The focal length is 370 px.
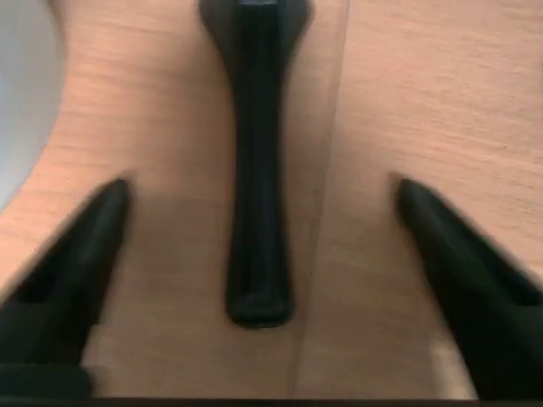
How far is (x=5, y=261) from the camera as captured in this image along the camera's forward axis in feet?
0.410

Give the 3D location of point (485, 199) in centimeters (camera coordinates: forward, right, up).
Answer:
(14.8, 8.1, 0.2)

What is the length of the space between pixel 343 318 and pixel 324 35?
0.380ft

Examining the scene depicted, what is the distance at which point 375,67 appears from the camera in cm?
15.9

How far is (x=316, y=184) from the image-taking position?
0.470 ft

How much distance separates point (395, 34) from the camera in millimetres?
164

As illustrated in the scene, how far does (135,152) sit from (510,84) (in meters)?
0.156

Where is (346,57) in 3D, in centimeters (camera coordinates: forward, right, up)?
(15.9, 3.1, 6.2)

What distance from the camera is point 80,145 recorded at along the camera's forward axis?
0.140 m

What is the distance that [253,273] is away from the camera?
0.124 metres

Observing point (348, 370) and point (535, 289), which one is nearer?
point (535, 289)

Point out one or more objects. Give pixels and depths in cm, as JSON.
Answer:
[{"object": "black handle", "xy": [258, 170], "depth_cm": 13.0}]

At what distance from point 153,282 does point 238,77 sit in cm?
8.1

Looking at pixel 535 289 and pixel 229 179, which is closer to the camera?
pixel 535 289

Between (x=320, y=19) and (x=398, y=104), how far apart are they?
0.050 m

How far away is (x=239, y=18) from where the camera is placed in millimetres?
141

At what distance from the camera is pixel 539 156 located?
0.507 feet

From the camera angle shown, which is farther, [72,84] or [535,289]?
[72,84]
